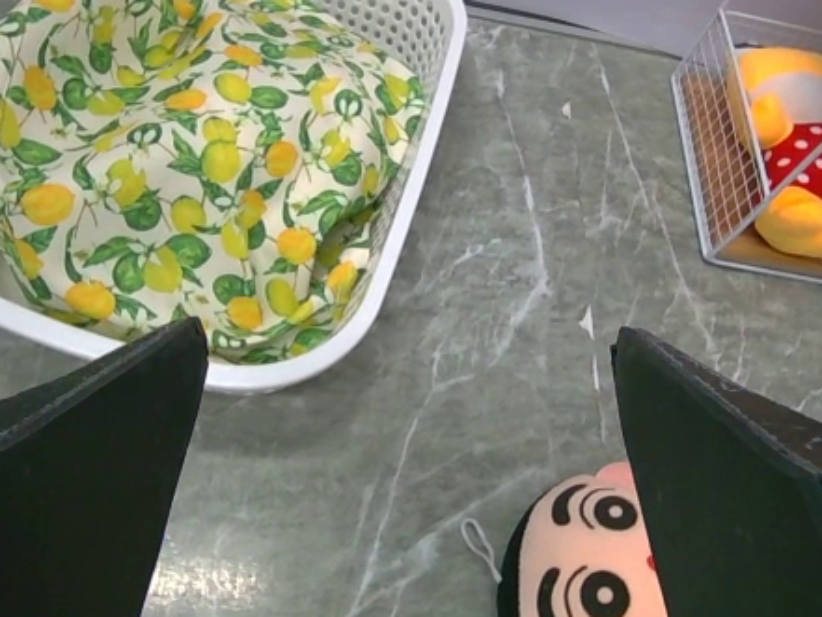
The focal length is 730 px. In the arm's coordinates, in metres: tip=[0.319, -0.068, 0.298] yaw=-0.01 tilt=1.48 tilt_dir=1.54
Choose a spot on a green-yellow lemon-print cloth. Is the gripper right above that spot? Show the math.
Green-yellow lemon-print cloth: at (168, 157)
Spot straight below the gripper: (292, 583)
Error right in the image: about -0.096 m
Error up in the image: about 0.187 m
Image right, in the arm's axes = (cos(yaw), sin(yaw)) = (cos(-0.01), sin(-0.01)) = (1.000, -0.010)
Image up, in the arm's axes = (-sin(yaw), cos(yaw)) = (0.010, 1.000)
Move = error right * image right + error up * image up = -0.096 * (1.000, -0.010) + 0.187 * (0.010, 1.000) = (-0.094, 0.188) m
Goal = tip + move = (0.319, -0.068) + (-0.094, 0.188) = (0.225, 0.120) m
Length of the move = sqrt((-0.094)^2 + 0.188^2) = 0.210 m
Lined up (within 0.02 m)? 0.210 >= 0.02, so no
